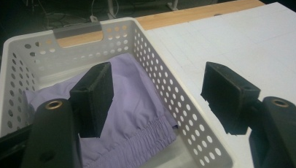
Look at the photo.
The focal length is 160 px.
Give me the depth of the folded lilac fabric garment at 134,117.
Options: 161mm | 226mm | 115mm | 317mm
226mm
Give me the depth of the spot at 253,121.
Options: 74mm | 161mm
74mm
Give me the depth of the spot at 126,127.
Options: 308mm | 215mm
215mm
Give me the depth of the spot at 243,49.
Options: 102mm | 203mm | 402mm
402mm
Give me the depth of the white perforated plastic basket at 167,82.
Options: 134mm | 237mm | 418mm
237mm
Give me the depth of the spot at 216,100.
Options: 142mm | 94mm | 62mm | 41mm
94mm
